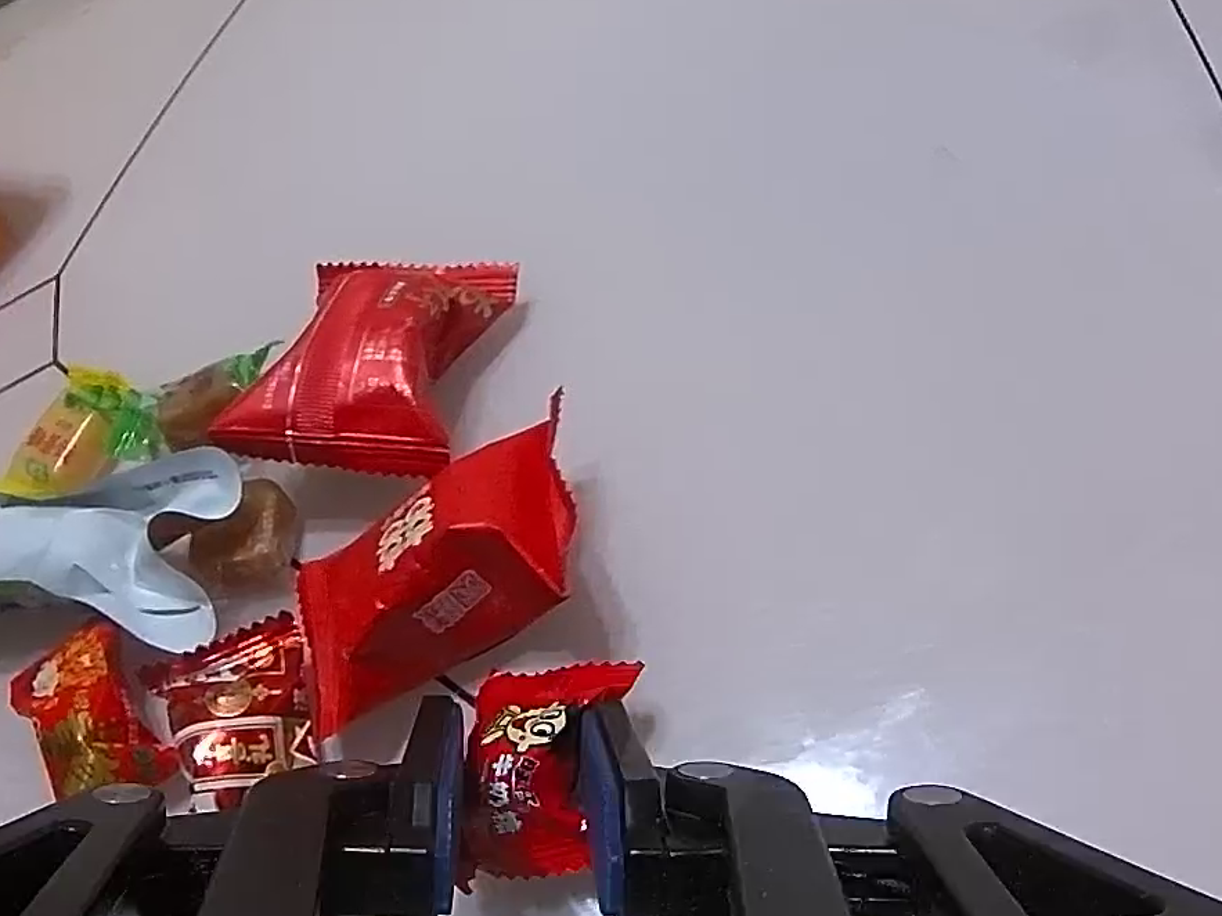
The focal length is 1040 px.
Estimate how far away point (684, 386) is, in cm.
22.4
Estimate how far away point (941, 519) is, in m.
0.19
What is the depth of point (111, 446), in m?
0.23
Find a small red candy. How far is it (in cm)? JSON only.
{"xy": [532, 774], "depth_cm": 13.0}
